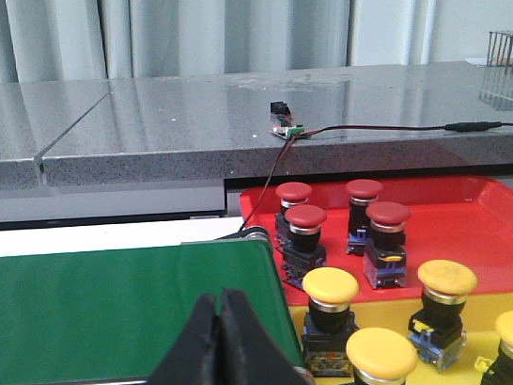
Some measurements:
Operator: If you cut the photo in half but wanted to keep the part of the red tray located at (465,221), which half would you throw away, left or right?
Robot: left
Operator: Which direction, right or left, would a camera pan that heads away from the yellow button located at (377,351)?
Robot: left
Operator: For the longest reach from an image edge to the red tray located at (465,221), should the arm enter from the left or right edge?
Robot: left
